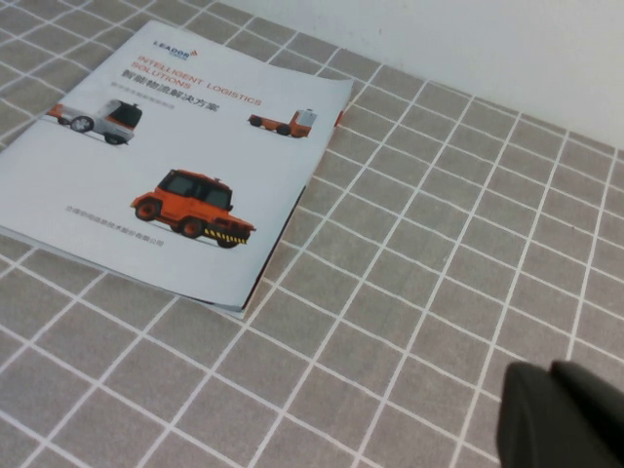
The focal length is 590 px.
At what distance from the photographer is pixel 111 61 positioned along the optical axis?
544mm

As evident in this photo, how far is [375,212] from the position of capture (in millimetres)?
474

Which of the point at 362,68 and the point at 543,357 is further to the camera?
the point at 362,68

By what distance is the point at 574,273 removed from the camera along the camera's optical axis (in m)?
0.464

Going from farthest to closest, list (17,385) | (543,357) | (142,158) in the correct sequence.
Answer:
(142,158) → (543,357) → (17,385)

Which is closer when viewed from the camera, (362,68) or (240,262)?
(240,262)

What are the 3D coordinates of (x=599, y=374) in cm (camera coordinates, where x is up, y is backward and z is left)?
(-8.6, -40.2, -19.4)

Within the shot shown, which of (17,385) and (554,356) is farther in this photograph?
(554,356)

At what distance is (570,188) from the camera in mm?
536

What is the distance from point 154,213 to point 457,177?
0.856 feet

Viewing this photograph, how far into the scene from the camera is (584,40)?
0.527m

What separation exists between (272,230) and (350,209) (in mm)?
71

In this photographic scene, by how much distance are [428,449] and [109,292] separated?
0.220 meters

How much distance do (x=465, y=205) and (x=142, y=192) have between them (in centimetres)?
26.1

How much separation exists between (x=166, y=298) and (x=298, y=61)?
32.0cm

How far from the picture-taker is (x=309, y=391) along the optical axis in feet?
1.176

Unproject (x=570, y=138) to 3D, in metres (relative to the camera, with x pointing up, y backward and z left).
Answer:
(0.106, -0.585, -0.255)

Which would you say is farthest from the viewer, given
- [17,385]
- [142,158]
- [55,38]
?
[55,38]

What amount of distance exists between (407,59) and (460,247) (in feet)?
0.809

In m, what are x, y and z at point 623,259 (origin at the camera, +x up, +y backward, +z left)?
(-0.011, -0.483, -0.253)

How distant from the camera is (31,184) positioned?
433 millimetres

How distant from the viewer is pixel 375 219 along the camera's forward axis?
46.8 centimetres

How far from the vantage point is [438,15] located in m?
0.568
